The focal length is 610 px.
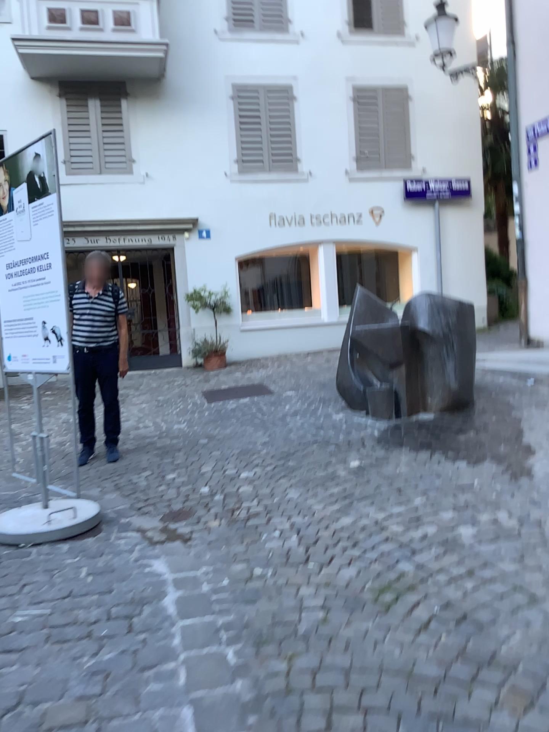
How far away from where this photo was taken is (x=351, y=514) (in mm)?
3379

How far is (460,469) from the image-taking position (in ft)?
12.8

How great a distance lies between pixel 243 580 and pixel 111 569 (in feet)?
2.27

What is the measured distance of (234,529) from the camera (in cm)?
341

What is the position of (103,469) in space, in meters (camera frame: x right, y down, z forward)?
(-1.36, 0.89, 4.85)

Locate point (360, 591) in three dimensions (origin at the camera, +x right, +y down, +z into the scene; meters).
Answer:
(0.37, 0.99, 2.55)

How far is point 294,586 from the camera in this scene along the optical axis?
8.73 ft

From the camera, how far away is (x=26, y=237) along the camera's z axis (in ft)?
12.3

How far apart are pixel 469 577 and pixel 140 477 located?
271 centimetres

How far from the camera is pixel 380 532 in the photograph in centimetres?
312

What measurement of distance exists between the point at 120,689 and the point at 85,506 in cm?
183

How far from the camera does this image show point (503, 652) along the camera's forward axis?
80.9 inches

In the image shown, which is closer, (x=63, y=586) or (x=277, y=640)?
(x=277, y=640)

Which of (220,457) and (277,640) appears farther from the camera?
(220,457)

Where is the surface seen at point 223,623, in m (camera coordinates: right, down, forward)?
(-0.20, 1.06, 2.42)

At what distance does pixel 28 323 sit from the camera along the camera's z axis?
12.5 ft

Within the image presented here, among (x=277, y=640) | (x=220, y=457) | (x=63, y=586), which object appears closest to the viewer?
(x=277, y=640)

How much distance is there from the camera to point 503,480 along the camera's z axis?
3.64 meters

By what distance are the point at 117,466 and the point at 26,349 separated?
1.49 meters

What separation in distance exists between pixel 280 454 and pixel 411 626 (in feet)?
8.10

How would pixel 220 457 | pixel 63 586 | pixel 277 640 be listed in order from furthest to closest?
pixel 220 457, pixel 63 586, pixel 277 640

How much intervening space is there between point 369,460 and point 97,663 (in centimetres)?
252
